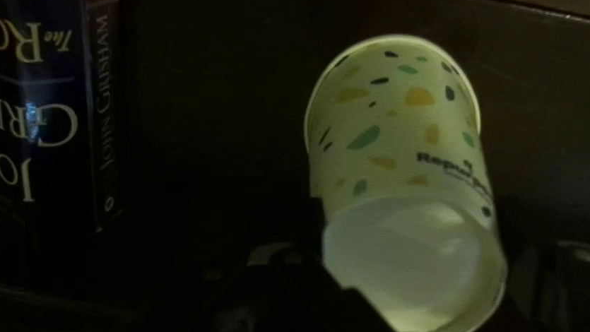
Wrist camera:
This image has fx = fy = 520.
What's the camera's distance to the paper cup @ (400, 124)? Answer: about 0.170 m
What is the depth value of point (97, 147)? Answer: about 0.266 m
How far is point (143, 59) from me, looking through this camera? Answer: about 0.258 m
